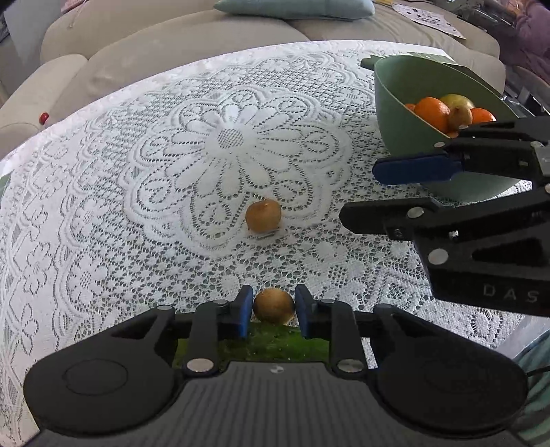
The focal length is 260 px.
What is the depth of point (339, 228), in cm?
20.7
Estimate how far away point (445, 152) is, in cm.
11.1
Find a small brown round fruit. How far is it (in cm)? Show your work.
Pixel: (262, 216)
Edges: (246, 222), (281, 210)
Size in pixels = sqrt((281 - 246)**2 + (222 - 210)**2) = 37 px
Physical size ~ 2.7 cm
Depth = focal length * physical size / size in pixels = 260 * 2.7 / 37 = 19.0 cm
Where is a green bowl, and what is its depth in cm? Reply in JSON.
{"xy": [404, 78], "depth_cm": 23.6}
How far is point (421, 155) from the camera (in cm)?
12.2
